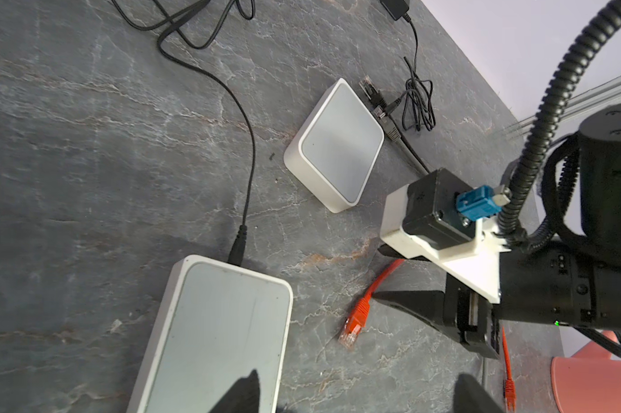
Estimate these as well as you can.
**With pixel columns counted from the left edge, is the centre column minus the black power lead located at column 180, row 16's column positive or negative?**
Positive

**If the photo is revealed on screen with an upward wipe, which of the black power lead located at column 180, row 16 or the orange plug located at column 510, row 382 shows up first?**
The orange plug

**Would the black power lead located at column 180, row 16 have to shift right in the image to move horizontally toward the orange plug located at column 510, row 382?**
Yes

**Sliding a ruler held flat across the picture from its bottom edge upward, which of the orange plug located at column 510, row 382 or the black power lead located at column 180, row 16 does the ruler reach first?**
The orange plug

